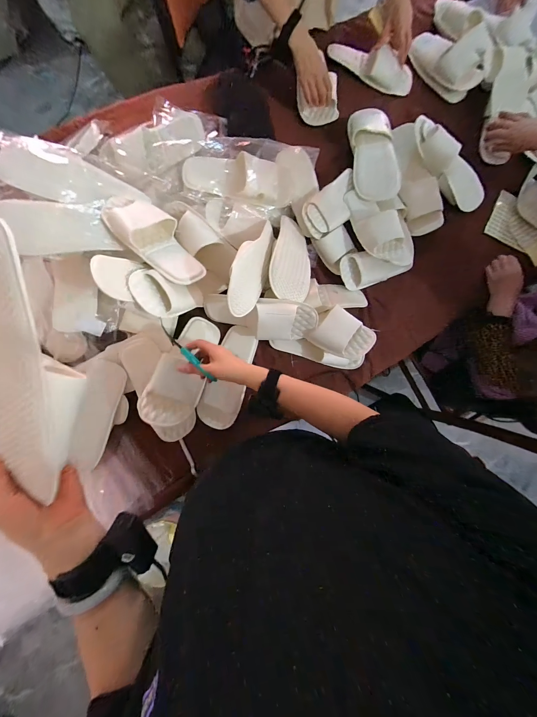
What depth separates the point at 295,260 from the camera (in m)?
0.628

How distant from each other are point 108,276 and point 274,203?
16.97 inches

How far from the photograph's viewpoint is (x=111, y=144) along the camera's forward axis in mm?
633

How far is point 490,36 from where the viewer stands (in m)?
0.776

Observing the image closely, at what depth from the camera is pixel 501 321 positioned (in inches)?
28.60

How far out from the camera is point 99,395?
0.576 m

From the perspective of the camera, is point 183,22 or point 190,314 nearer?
point 190,314

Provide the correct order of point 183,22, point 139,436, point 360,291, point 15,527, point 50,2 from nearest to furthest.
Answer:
point 15,527 → point 139,436 → point 360,291 → point 183,22 → point 50,2

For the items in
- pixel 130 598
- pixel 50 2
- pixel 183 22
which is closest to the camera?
pixel 130 598

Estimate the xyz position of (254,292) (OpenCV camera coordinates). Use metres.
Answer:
(-0.029, -0.140, 0.563)

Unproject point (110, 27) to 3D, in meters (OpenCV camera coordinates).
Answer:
(-0.620, -1.295, 1.033)

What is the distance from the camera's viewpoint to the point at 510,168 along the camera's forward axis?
84.1 centimetres

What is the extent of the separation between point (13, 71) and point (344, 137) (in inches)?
77.66

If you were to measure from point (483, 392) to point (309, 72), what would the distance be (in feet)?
3.484

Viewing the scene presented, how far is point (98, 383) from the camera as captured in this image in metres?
0.573

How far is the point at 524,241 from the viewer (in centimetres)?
80.9

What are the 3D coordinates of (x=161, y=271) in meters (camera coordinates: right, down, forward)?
(-0.224, -0.183, 0.553)

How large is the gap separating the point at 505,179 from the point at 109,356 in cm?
128.2

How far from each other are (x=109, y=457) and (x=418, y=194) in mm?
1044

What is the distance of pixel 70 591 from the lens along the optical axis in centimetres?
27.7

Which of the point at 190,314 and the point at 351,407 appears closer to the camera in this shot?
the point at 351,407

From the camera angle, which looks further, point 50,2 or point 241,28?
point 50,2

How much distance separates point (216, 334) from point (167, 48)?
1.239 metres
